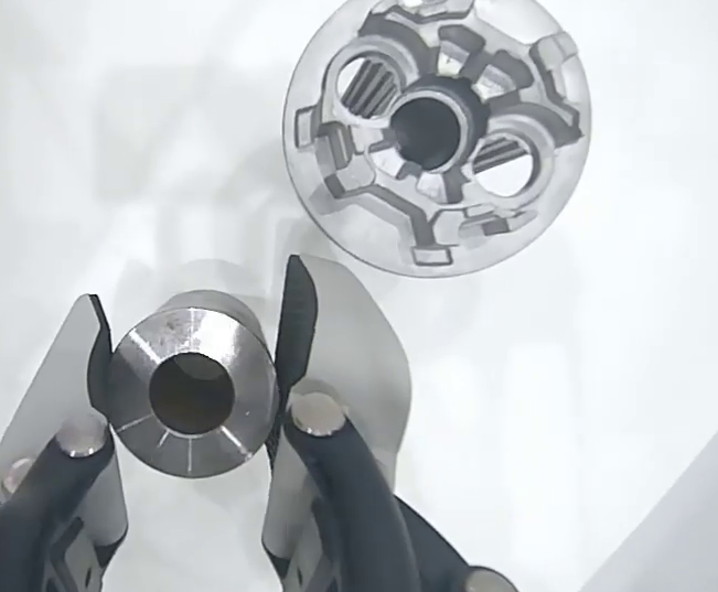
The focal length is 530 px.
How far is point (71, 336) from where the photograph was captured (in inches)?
3.86

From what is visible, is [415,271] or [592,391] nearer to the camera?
[415,271]

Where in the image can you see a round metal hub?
(435, 122)

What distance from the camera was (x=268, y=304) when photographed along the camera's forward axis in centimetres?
15.9

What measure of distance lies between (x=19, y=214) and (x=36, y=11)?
0.202 feet

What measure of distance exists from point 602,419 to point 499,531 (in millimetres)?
46

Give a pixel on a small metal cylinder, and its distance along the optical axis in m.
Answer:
(193, 397), 0.102 m

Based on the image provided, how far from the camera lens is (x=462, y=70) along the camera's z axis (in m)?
0.102

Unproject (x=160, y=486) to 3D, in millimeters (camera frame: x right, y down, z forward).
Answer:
(-61, 61, 162)

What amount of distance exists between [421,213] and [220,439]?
2.31 inches

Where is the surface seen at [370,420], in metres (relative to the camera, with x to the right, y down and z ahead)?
(0.002, 0.021, 0.094)

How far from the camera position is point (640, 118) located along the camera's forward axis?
0.167 m

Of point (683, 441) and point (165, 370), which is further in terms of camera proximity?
point (683, 441)

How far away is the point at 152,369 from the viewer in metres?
0.100

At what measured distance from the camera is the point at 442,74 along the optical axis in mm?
101

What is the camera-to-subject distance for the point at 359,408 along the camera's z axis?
94mm

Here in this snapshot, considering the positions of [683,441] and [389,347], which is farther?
[683,441]

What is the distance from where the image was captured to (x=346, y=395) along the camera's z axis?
0.094m

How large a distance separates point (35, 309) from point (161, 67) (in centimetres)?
8.4
